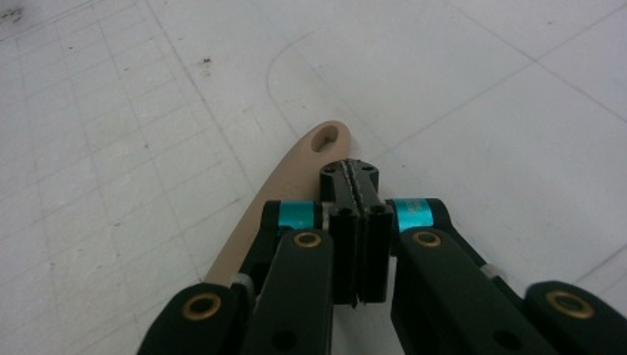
6 inches — is pixel (468, 197) closer than that to the camera? Write 1 for yes and 0 for no.

1

Find the depth of pixel (462, 326).

1.8 inches

Now determine: pixel (318, 132) or pixel (367, 126), which is farther from the camera?

pixel (367, 126)

By what amount is pixel (513, 108) deeper than pixel (580, 212)?

0.8 inches

